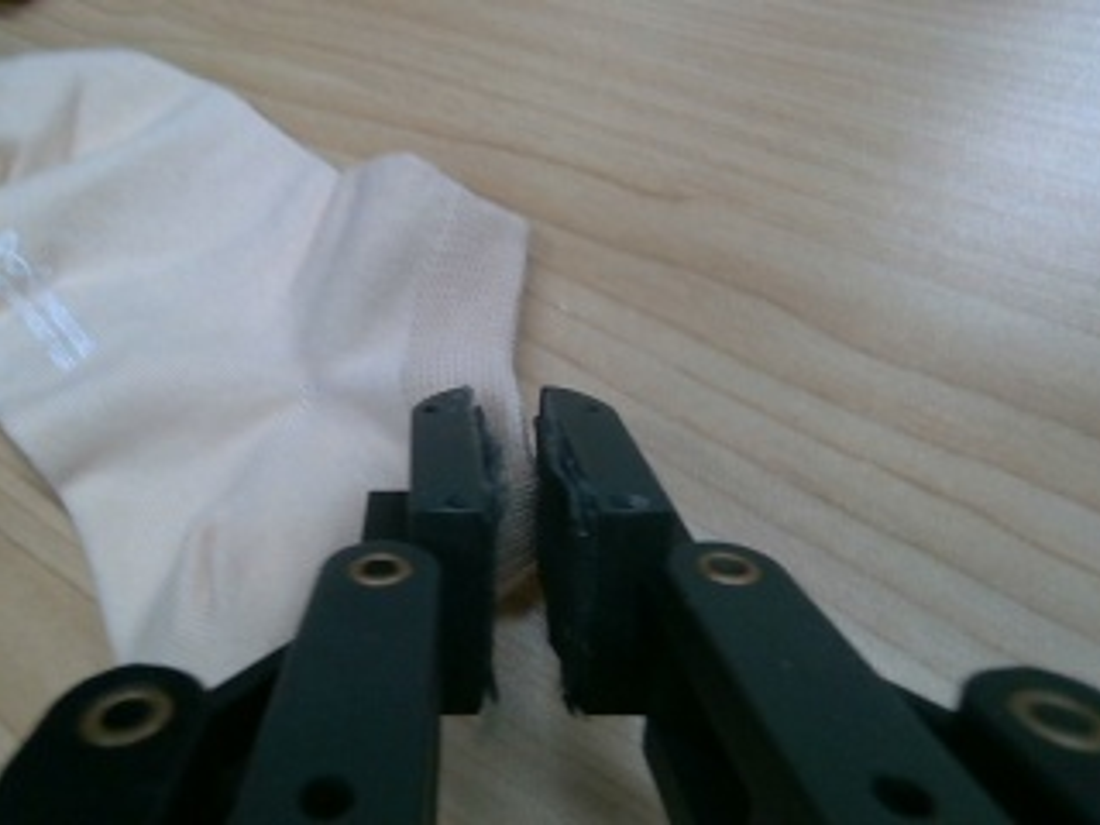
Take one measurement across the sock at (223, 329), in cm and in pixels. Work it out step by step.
True size ≈ 8.2 cm
Endpoints: (36, 466), (437, 175)
Size in pixels = √((437 − 36)² + (466 − 175)²) = 495 px
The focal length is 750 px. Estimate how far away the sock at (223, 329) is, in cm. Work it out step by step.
Depth = focal length × true size / size in pixels = 750 × 8.2 / 495 = 12.4 cm
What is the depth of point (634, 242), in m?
0.139
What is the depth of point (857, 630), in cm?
10.0
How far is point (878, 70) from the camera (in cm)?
15.3
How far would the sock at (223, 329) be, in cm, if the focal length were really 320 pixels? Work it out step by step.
Depth = focal length × true size / size in pixels = 320 × 8.2 / 495 = 5.3 cm
